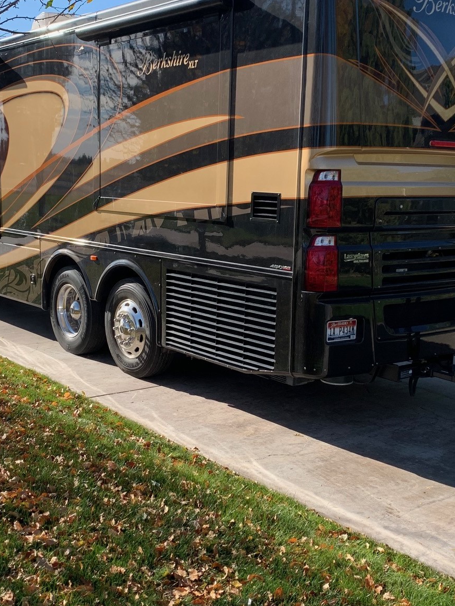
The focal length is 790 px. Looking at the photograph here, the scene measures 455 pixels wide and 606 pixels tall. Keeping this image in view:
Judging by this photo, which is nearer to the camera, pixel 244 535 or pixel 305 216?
pixel 244 535

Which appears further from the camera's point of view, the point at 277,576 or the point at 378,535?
the point at 378,535

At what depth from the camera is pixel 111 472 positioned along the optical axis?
16.2ft

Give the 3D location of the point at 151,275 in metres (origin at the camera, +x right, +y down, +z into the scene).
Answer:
(-0.68, -0.25, 7.06)

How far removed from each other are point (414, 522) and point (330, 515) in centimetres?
50

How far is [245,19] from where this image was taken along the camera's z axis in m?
5.86

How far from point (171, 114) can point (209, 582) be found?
4079 millimetres

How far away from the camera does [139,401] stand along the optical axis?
696 cm

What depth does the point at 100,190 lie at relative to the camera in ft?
25.0

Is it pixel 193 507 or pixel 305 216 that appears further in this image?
pixel 305 216

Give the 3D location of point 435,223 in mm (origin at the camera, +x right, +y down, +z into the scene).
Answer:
(1608, -616, 6196)

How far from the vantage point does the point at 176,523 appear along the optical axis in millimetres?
4305

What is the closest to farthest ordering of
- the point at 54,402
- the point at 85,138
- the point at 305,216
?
1. the point at 305,216
2. the point at 54,402
3. the point at 85,138

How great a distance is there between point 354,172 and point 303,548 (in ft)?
8.58

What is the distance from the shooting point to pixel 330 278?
5.54m

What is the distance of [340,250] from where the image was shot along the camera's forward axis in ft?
18.3

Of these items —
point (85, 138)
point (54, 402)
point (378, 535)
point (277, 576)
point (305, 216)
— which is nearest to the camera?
point (277, 576)

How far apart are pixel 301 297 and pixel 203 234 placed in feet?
3.85

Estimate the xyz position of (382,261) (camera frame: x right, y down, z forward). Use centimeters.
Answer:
(113, -30, 583)

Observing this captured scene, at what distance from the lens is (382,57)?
18.2 ft

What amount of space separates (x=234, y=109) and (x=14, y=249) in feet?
13.7

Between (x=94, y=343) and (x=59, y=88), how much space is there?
266 cm

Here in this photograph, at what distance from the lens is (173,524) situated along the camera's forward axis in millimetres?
4277
